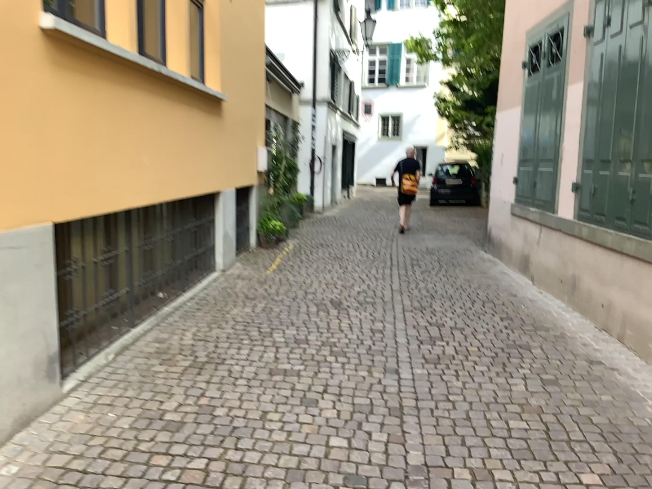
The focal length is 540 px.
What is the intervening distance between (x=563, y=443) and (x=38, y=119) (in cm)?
316

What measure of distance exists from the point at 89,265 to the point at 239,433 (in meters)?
1.57

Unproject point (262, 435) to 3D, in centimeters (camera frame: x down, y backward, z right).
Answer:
(98, -280, -30)

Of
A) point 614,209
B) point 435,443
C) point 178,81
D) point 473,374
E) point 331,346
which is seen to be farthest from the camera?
point 178,81

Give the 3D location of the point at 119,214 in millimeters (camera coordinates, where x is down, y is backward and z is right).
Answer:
(-226, -3988, -1477)

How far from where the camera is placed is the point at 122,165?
3.79 meters

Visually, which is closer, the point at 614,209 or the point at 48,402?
the point at 48,402

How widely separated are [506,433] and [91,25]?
11.2 ft

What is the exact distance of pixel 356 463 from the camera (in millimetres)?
2598

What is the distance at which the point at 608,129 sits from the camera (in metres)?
4.53

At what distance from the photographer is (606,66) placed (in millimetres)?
4570

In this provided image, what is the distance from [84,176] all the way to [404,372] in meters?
2.42

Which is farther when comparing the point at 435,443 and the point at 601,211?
the point at 601,211

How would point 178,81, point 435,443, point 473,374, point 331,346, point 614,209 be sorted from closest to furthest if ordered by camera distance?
point 435,443, point 473,374, point 331,346, point 614,209, point 178,81

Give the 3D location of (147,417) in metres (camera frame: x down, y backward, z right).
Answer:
(0.94, -2.94, -0.94)

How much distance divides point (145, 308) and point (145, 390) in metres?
1.26

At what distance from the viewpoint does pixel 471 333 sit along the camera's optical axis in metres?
4.55

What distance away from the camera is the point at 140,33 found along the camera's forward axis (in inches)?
162

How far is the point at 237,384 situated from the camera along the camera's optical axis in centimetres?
340

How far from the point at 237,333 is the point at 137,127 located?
1.75 metres

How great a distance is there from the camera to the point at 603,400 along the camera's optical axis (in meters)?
3.27

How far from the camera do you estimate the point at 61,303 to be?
324cm

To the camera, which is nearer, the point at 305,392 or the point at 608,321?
the point at 305,392
